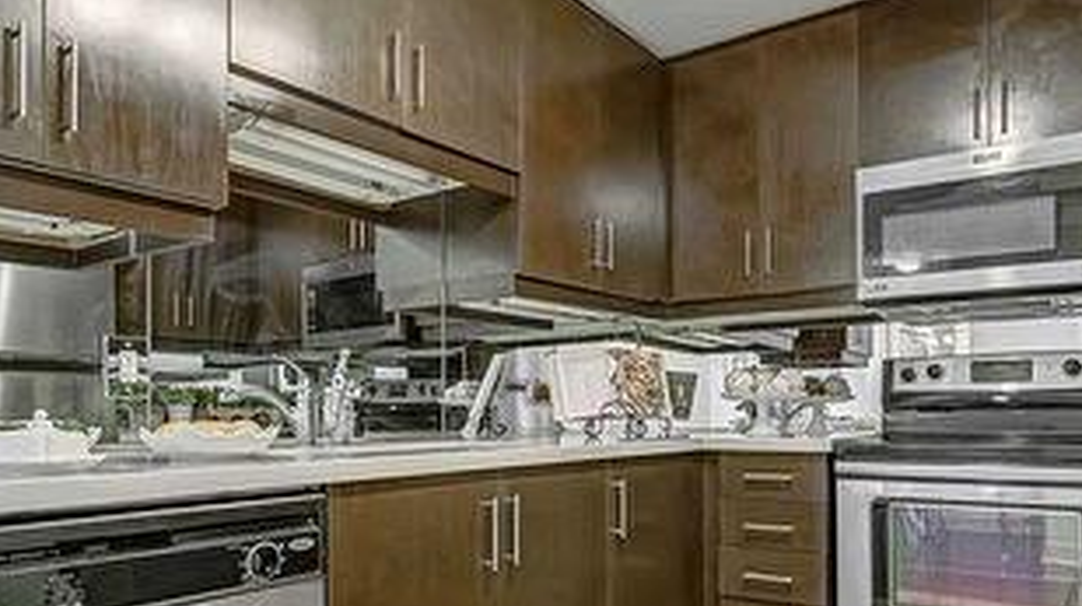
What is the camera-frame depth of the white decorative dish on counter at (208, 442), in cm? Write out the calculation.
Edges: (142, 441), (276, 437)
Actual size parallel to the image plane ≈ 27.0 cm
Size in pixels = √((276 - 142)² + (441 - 437)²) = 134 px
Focal length ≈ 850 px
Distance = focal length × actual size / size in pixels = 850 × 27.0 / 134 = 171.3 cm
